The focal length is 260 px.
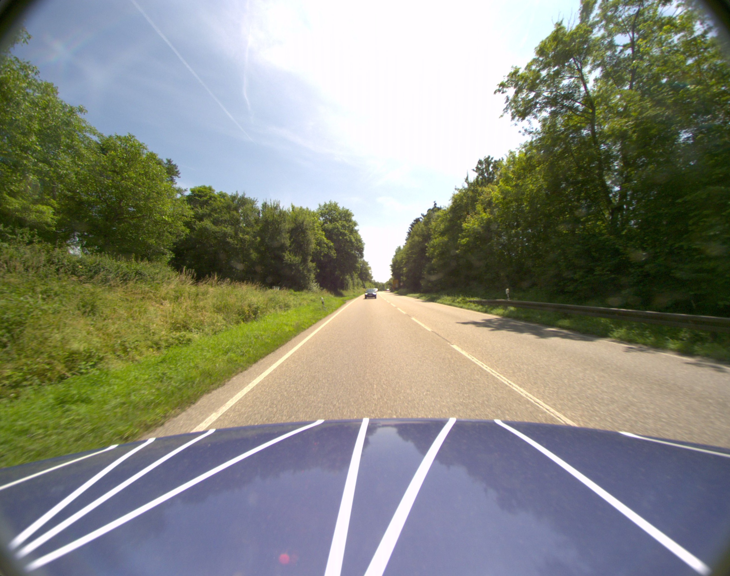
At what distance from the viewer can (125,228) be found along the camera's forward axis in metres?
18.2

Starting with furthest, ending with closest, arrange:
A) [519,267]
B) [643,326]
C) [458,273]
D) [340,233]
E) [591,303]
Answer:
[340,233] > [458,273] > [519,267] > [591,303] > [643,326]

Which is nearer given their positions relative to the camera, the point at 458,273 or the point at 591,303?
the point at 591,303

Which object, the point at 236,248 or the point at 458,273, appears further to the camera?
the point at 458,273

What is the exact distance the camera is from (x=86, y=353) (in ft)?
16.6

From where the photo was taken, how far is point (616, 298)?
10206mm

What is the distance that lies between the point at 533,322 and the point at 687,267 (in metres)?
5.23

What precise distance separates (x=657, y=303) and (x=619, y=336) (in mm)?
4385

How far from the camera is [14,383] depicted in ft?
13.6

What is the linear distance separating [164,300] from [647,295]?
18.1 meters

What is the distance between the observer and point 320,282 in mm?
45729

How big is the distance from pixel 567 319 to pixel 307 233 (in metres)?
30.0

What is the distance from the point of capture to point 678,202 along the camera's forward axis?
843cm

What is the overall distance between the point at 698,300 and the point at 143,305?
58.8 ft

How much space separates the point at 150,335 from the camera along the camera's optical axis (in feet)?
23.0

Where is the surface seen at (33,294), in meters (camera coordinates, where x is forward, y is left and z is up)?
(6.74, 8.76, -0.11)

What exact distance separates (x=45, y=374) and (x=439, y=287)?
38625mm

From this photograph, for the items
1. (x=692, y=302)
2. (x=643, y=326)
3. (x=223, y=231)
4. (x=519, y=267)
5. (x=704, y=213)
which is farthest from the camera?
(x=223, y=231)

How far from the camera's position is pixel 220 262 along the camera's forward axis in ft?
102

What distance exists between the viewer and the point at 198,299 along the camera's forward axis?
11936 mm

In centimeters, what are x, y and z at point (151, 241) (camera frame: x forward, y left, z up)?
(2293, 1925, 444)

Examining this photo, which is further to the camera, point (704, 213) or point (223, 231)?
point (223, 231)

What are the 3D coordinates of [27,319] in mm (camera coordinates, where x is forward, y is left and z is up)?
(5051, 6683, -568)
